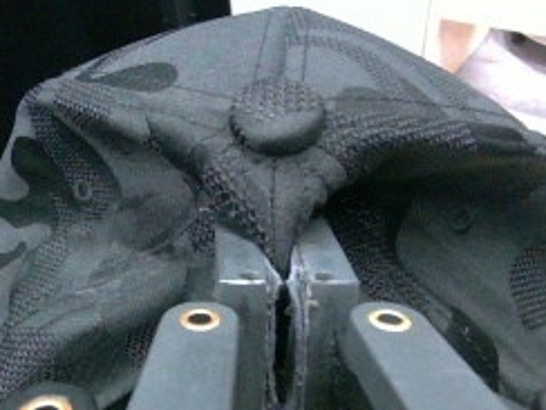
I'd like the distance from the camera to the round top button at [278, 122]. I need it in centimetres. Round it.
10

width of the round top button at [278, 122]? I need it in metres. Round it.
0.02

